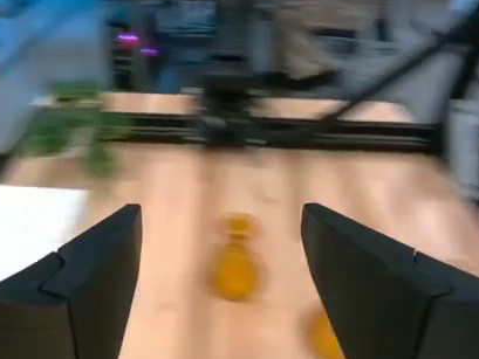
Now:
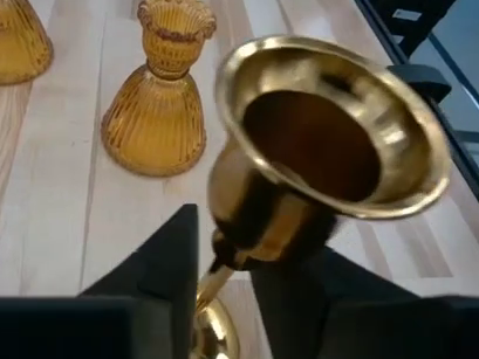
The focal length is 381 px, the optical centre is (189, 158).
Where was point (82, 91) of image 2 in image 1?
[286, 302]
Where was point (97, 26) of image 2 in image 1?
[283, 248]
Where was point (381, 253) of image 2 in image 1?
out of view
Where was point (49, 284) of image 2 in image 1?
out of view
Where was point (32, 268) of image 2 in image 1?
out of view
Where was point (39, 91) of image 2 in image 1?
[261, 303]
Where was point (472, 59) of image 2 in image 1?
out of view
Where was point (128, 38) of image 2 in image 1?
hidden
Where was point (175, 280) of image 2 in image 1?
on the gripper
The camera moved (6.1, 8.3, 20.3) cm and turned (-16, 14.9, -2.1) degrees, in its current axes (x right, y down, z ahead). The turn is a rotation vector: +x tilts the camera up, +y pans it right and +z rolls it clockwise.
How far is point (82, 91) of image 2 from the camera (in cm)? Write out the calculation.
In image 1: (286, 302)
Lens distortion: small
With the camera's turn undone = (286, 302) rotated by (16, -14.9, 2.1) degrees = (179, 188)
Parallax in x = 179 - 82 = 97 px
Pixels from centre = 179 - 189 = -10 px
Depth = (focal length × move right - pixels from centre × move ahead) / parallax = (381 × 6.1 - (-10) × 20.3) / 97 = (2324.1 - (-203)) / 97 = 2527.1 / 97 = 26.1 cm
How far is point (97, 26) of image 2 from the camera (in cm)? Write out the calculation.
In image 1: (283, 248)
Lens distortion: small
With the camera's turn undone = (283, 248) rotated by (16, -14.9, 2.1) degrees = (179, 140)
Parallax in y = 140 - 26 = 114 px
Pixels from centre = 140 - 158 = -18 px
Depth = (focal length × move down - pixels from centre × move ahead) / parallax = (381 × 8.3 - (-18) × 20.3) / 114 = (3162.3 - (-365.4)) / 114 = 3527.7 / 114 = 30.9 cm
